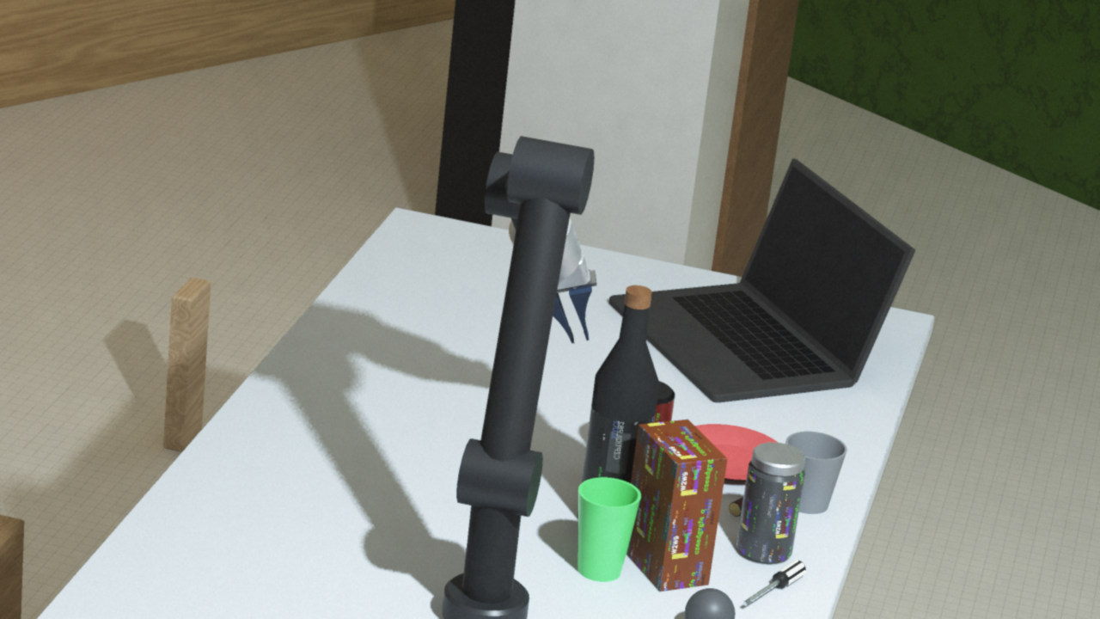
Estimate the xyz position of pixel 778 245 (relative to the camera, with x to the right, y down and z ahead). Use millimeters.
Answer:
(320, -90, 4019)

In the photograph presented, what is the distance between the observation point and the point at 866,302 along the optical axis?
3.829 metres

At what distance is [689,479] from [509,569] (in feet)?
0.783

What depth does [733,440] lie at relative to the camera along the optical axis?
3632 millimetres

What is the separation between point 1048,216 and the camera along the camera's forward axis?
22.537 ft

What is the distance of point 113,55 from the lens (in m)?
6.962

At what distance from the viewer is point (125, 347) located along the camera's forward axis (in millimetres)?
5691

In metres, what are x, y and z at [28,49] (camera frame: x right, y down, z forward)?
(-1.232, -0.614, 6.779)

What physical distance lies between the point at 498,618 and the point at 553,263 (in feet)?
1.303

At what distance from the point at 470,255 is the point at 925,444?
1832 millimetres

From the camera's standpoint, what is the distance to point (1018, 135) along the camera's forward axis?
7069 millimetres

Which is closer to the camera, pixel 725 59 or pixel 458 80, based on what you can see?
pixel 725 59

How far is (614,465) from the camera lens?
10.992 feet

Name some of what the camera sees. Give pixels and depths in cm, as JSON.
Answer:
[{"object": "jar", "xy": [771, 503], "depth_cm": 332.5}, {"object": "box", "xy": [675, 504], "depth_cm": 323.3}]

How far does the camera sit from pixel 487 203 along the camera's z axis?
3242mm

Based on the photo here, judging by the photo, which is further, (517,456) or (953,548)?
(953,548)

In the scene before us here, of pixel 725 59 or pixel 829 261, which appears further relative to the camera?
pixel 725 59

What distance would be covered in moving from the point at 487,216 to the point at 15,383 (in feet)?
4.290
